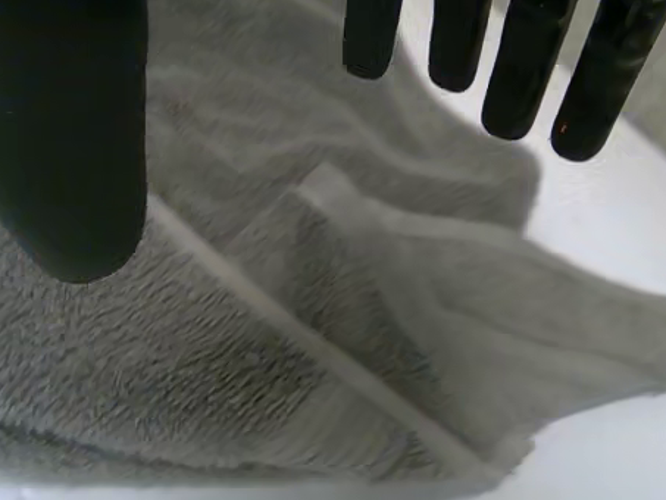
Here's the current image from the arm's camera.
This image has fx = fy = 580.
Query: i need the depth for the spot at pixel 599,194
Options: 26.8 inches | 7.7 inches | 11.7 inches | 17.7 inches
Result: 17.7 inches
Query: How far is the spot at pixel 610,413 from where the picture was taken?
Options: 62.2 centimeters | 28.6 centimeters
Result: 28.6 centimeters
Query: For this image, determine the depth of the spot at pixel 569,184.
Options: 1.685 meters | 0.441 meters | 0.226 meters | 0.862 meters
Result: 0.441 meters
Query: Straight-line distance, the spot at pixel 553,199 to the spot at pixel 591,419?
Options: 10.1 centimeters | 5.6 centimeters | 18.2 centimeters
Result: 18.2 centimeters
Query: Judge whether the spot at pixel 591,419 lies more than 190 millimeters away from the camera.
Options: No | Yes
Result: Yes
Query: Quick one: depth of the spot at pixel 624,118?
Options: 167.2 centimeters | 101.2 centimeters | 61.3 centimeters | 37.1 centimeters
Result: 61.3 centimeters
